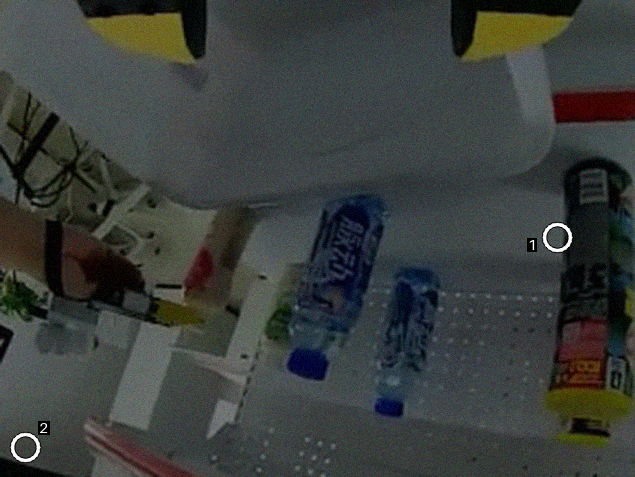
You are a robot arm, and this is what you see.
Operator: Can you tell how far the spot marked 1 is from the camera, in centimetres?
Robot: roughly 46.6 cm
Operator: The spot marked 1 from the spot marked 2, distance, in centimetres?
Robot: roughly 539.2 cm
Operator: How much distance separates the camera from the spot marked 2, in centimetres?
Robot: roughly 392.1 cm
